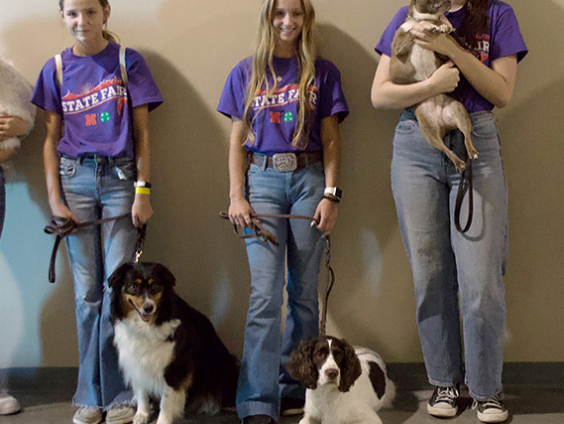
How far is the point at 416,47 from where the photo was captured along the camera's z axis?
241cm

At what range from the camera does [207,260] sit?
2941 mm

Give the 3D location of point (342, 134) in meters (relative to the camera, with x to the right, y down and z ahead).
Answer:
(0.25, -0.31, 2.84)

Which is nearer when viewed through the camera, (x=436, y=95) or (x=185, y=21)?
(x=436, y=95)

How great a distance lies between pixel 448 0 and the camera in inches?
92.5

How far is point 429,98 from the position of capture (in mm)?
2390

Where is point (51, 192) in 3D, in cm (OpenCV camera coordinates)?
(-88, -8, 271)

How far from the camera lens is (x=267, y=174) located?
2.59 meters

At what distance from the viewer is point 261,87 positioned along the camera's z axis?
2.57 meters

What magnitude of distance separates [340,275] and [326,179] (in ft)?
1.60

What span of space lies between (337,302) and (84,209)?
1075 mm

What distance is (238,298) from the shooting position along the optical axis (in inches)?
116

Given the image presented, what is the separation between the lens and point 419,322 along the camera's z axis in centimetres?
263

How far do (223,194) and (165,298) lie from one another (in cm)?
58

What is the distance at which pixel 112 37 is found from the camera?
109 inches

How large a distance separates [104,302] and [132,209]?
0.37 metres

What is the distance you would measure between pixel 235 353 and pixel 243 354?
318 millimetres

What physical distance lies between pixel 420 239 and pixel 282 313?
26.8 inches

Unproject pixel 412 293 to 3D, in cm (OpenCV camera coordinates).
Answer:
(54, 33, 290)

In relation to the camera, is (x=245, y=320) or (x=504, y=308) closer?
(x=504, y=308)
